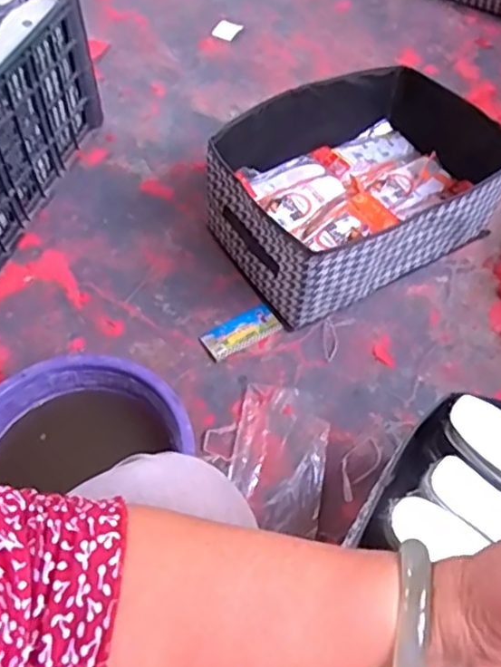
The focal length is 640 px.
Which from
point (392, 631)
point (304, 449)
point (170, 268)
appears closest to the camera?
point (392, 631)

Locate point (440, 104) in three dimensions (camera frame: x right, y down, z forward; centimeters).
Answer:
(32.5, -39.1, 108.5)

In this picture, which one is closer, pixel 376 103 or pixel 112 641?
pixel 112 641

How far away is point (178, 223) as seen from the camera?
1.151m

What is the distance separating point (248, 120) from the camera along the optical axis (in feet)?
3.395

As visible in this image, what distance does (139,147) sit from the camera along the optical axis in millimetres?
1262

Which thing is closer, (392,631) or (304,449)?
(392,631)

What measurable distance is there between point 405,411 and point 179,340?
0.360 meters

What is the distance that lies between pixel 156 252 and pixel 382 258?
397 mm

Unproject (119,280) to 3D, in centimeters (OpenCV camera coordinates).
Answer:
(-22.0, -8.9, 107.1)

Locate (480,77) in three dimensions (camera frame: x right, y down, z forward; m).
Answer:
(0.511, -0.568, 1.407)

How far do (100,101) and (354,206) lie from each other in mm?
573

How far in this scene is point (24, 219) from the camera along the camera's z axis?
1144 mm

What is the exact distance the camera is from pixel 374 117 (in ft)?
3.829

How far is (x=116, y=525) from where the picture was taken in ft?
1.027

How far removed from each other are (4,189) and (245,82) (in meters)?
0.581

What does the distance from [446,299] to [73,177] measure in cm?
71.8

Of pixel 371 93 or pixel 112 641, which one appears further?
pixel 371 93

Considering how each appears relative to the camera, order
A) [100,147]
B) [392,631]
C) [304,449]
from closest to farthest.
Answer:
[392,631] < [304,449] < [100,147]

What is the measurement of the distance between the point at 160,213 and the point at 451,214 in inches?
20.01

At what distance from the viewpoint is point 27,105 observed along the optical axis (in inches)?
41.13

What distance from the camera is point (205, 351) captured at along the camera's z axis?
39.08 inches

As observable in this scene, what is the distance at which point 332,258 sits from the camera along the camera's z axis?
34.25 inches
